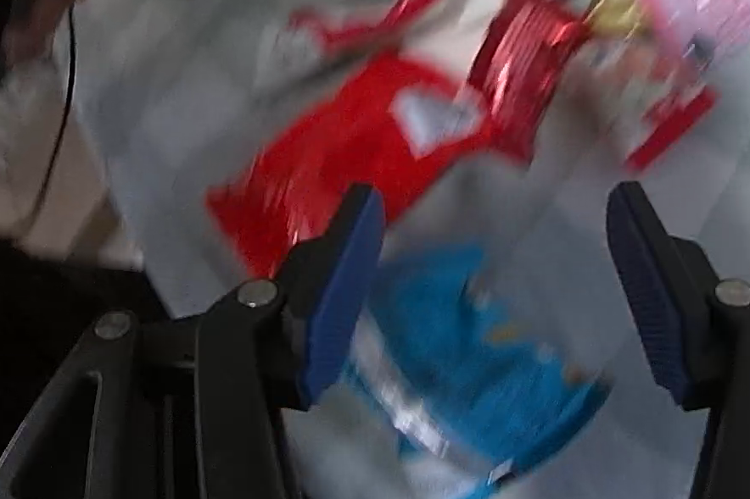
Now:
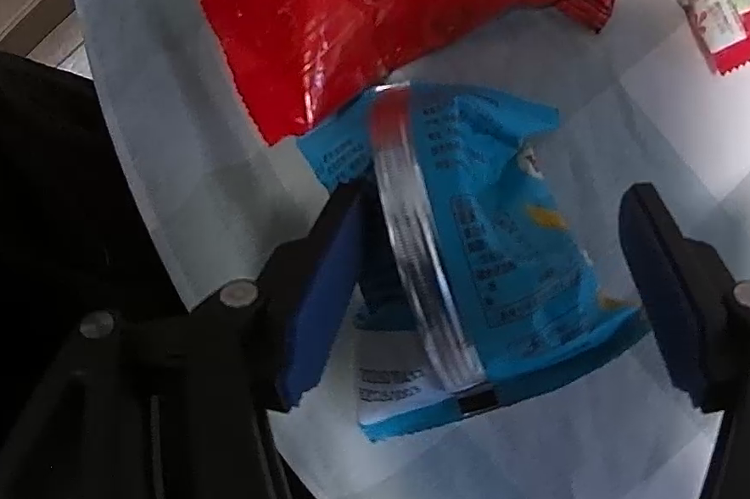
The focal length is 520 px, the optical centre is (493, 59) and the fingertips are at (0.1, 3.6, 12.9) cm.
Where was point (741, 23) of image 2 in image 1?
[648, 119]
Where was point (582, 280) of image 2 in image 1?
[544, 375]
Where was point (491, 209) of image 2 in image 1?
[454, 351]
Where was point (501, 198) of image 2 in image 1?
[464, 335]
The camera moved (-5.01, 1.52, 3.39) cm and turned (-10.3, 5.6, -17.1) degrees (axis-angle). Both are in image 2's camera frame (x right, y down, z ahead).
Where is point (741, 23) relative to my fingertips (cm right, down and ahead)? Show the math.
Same point in image 1: (648, 119)
Lens distortion: too large to triangulate
Depth by eye ~ 16.2 cm
Right of the camera ~ 8.4 cm
Down from the camera ~ -1.2 cm
From the fingertips = (right, down, depth) - fingertips = (8.4, -1.2, 16.2) - (0.1, 3.6, 12.9) = (8.3, -4.8, 3.3) cm
Would the fingertips close on that exact spot? no
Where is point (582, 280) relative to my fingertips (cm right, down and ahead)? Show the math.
Same point in image 1: (544, 375)
Lens distortion: too large to triangulate
Depth by eye ~ 11.7 cm
Right of the camera ~ 2.2 cm
Down from the camera ~ 5.4 cm
From the fingertips = (right, down, depth) - fingertips = (2.2, 5.4, 11.7) - (0.1, 3.6, 12.9) = (2.1, 1.8, -1.2) cm
Would the fingertips close on that exact spot? maybe
